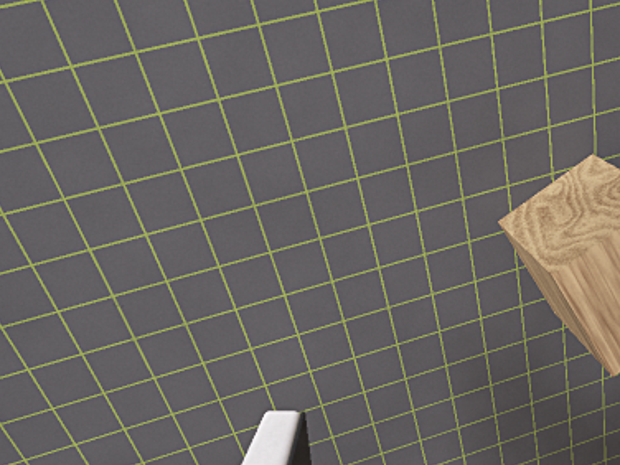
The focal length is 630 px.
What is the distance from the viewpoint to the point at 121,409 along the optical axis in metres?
0.251

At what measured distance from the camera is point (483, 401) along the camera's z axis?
27.3 cm

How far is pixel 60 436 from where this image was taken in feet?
0.828

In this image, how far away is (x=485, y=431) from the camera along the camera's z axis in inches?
11.03

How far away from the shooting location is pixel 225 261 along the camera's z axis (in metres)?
0.232

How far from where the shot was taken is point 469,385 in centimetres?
26.8

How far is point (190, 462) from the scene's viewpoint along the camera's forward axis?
0.870ft

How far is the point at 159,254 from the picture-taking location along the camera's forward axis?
0.229 meters
